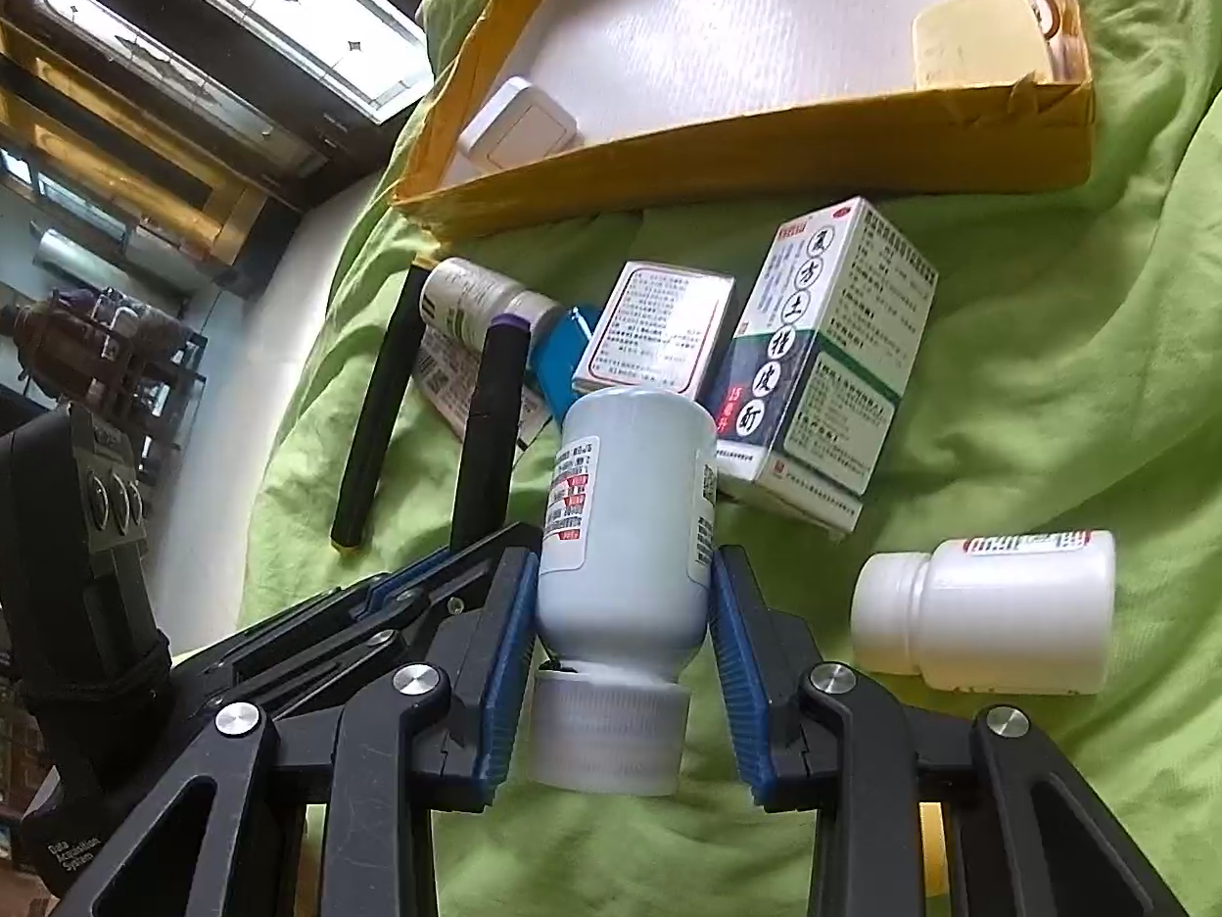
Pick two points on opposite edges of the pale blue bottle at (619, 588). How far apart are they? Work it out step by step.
True span ~ 3.0 cm
Endpoints: (537, 581), (708, 597)
Span in the image = sqrt((708 - 537)**2 + (597 - 581)**2) = 172 px
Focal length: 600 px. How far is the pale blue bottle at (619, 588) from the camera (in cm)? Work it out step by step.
Distance = focal length * true span / span in the image = 600 * 3.0 / 172 = 10.5 cm
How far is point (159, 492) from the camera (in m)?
2.534
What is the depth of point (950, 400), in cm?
13.8
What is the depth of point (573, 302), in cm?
23.4
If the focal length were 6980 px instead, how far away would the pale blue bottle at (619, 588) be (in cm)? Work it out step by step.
Distance = focal length * true span / span in the image = 6980 * 3.0 / 172 = 121.7 cm
